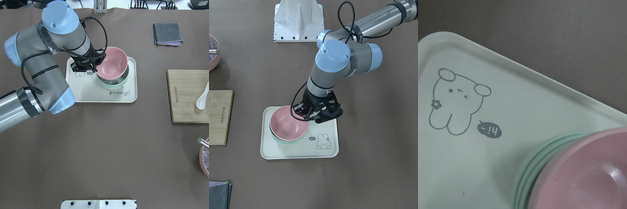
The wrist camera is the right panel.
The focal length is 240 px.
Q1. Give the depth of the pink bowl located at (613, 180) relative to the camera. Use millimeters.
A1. Maybe 227 mm.

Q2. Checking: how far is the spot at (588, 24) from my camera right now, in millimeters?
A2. Maybe 302 mm.

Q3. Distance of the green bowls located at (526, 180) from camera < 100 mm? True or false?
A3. False

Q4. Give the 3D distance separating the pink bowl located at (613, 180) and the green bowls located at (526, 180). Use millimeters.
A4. They're about 82 mm apart.

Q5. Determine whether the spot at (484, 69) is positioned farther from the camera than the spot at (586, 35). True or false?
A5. False

